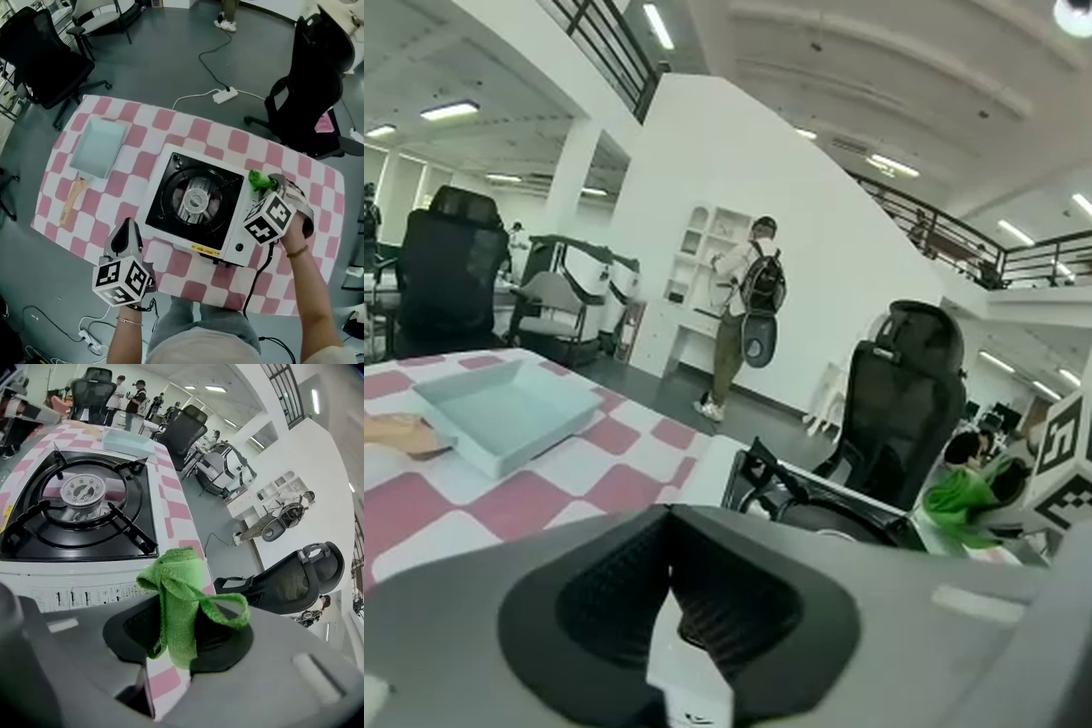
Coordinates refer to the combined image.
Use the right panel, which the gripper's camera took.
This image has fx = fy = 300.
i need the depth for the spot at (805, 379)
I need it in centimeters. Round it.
Depth: 331 centimeters.
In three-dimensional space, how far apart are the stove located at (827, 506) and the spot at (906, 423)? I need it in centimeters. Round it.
approx 64 centimeters
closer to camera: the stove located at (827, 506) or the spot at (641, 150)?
The stove located at (827, 506), it seems.
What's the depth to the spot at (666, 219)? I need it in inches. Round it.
The spot at (666, 219) sits about 120 inches away.
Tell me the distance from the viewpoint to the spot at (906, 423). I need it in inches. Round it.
Around 30 inches.
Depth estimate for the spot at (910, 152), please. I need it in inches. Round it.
The camera is 193 inches from the spot at (910, 152).
